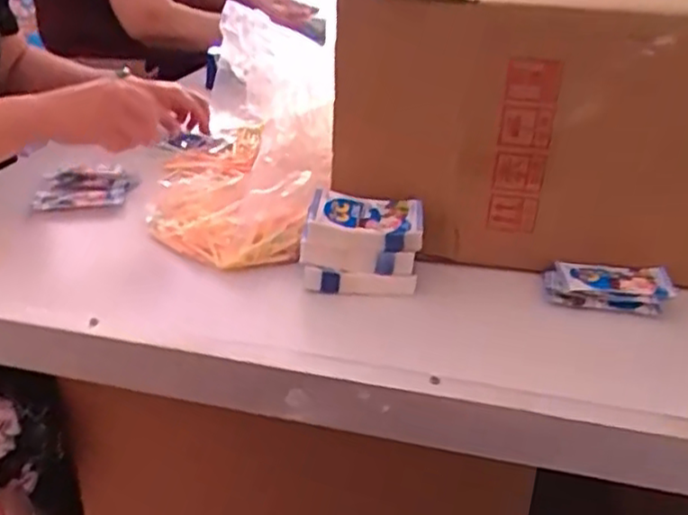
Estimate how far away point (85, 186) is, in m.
0.799
